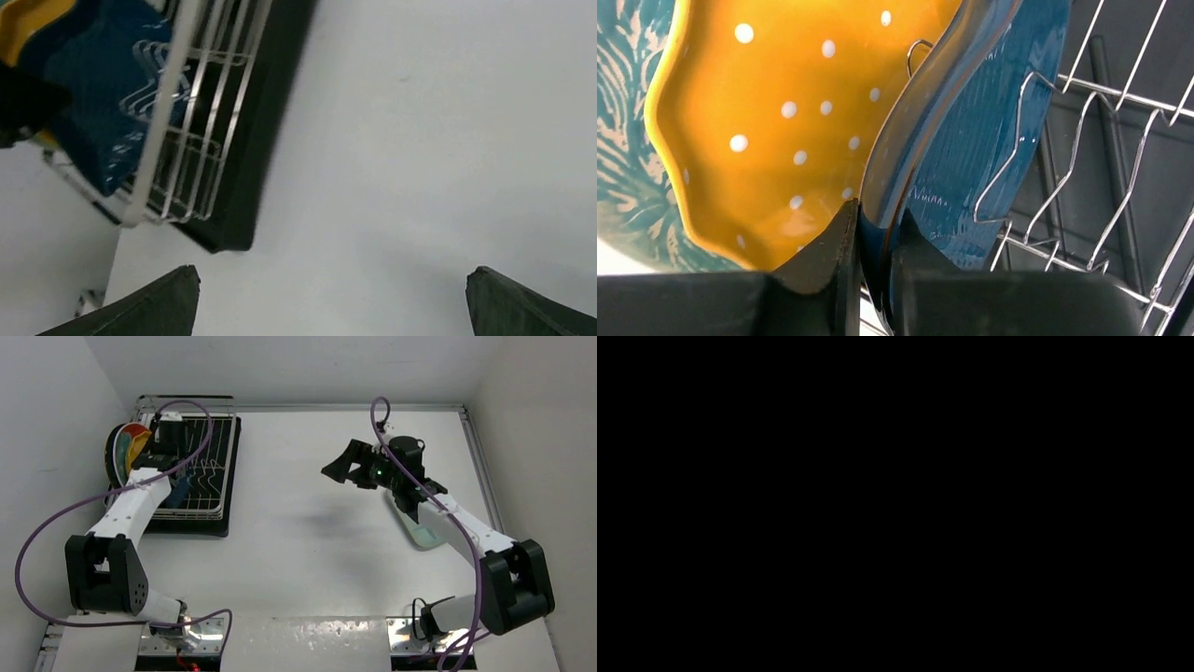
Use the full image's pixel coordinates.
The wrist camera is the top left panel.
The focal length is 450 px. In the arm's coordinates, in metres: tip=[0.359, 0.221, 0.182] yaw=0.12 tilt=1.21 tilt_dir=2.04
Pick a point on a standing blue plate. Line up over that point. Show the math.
Standing blue plate: at (95, 81)
Spot straight below the gripper: (534, 291)
Error right in the image ≈ -0.358 m
Error up in the image ≈ 0.221 m
Image right, in the arm's axes = (cos(yaw), sin(yaw)) = (cos(0.12), sin(0.12)) = (0.993, 0.120)
Image up, in the arm's axes = (-sin(yaw), cos(yaw)) = (-0.120, 0.993)
Move = error right × image right + error up × image up = -0.358 × (0.993, 0.120) + 0.221 × (-0.120, 0.993) = (-0.382, 0.176) m
Target = tip + move = (0.359, 0.221) + (-0.382, 0.176) = (-0.023, 0.397) m
Distance to move = √((-0.382)² + 0.176²) = 0.421 m
Already lined up (within 0.02 m)? 0.421 ≥ 0.02, so no
